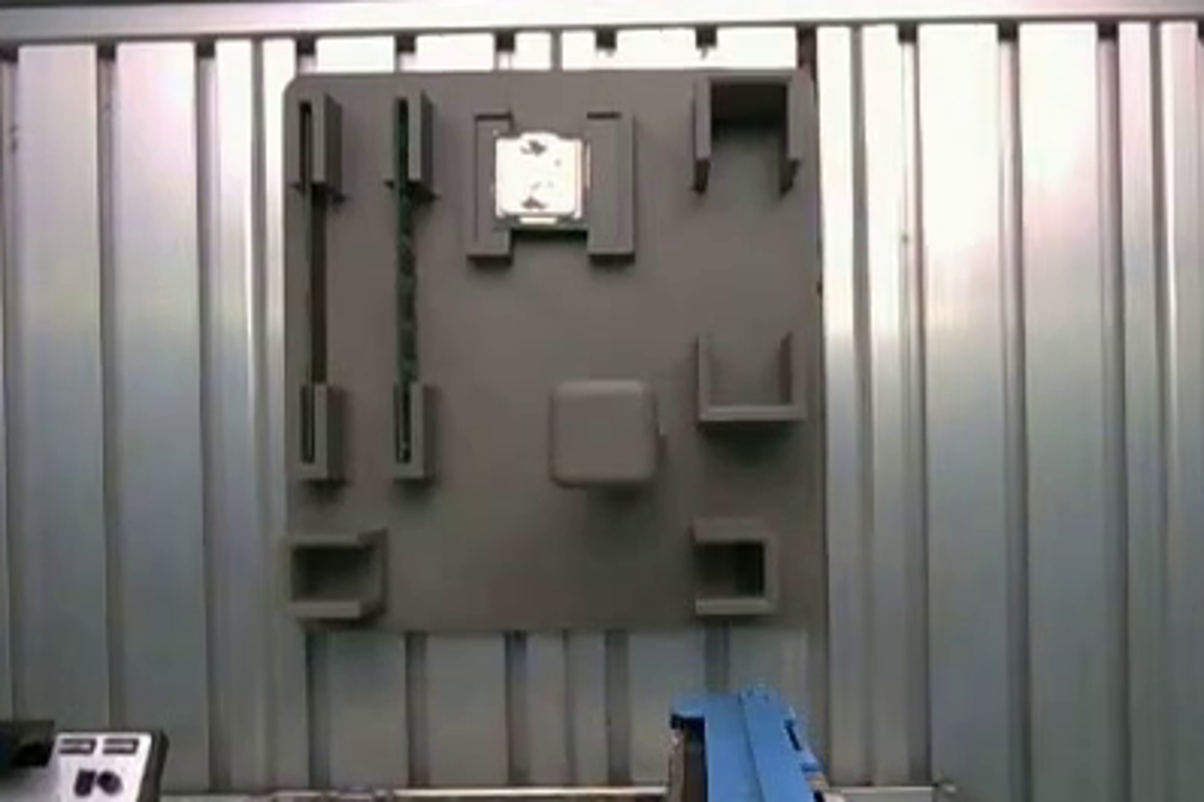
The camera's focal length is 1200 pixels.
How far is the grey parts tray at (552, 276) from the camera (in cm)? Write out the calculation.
Physical span ≈ 21.4 cm
Edge pixels: (552, 77), (552, 627)
Span in the image = 627 − 77 = 550 px
Depth = focal length × physical span ÷ span in the image = 1200 × 21.4 ÷ 550 = 46.7 cm
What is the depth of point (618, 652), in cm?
47.5
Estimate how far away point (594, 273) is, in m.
0.464
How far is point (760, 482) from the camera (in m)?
0.469
